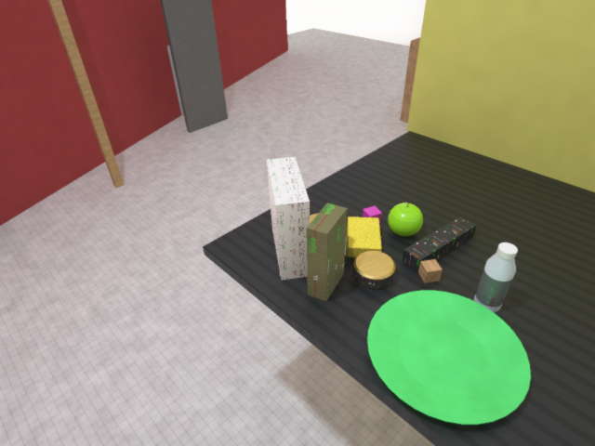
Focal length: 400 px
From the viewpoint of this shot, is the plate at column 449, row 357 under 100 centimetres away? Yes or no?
Yes.

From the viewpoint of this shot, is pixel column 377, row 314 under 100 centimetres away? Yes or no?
Yes.

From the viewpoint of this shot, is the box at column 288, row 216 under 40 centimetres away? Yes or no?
No.

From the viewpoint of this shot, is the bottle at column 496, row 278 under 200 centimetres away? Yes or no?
Yes.

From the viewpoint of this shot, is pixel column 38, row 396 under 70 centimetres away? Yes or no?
No.

